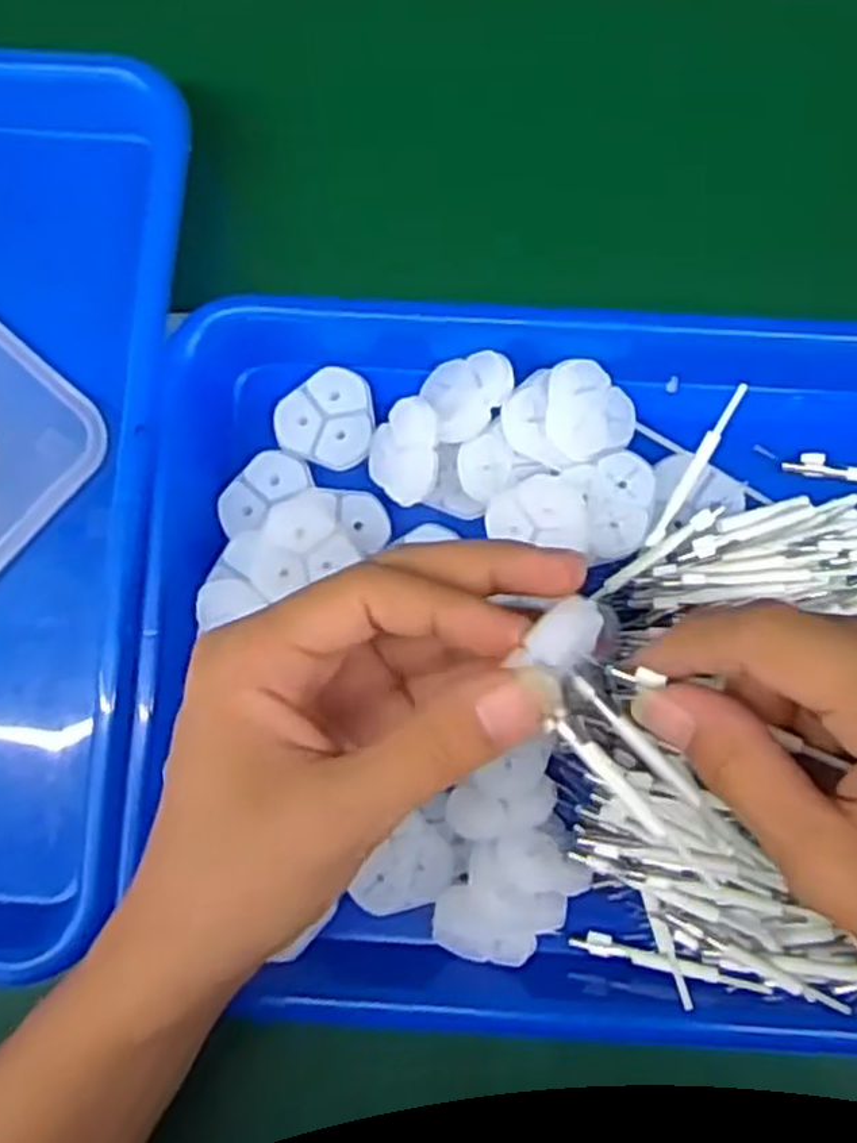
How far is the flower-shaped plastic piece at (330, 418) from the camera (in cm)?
35.7
